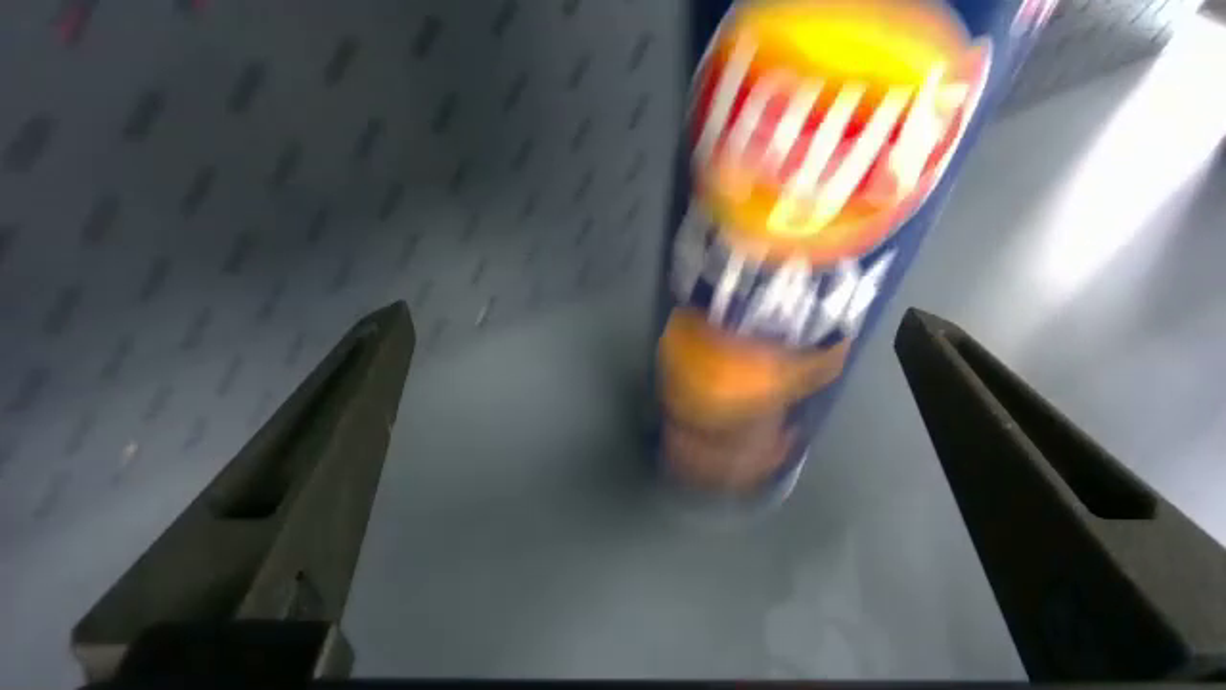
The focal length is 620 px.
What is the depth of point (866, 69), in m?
0.097
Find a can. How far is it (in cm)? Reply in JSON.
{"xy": [840, 85], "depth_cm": 9.9}
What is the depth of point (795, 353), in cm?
15.2
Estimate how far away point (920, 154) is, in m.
0.108
